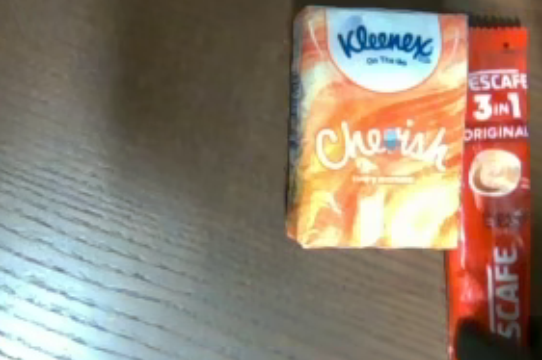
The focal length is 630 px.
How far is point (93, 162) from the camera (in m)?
0.208
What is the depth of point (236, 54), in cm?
21.3
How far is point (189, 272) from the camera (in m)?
0.214
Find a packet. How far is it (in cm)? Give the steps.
Position in the image: (490, 262)
Edges: (463, 244), (529, 244)
Size in pixels = 529 - 463 = 66 px
Actual size: about 2.4 cm
Depth = focal length * actual size / size in pixels = 630 * 2.4 / 66 = 22.9 cm
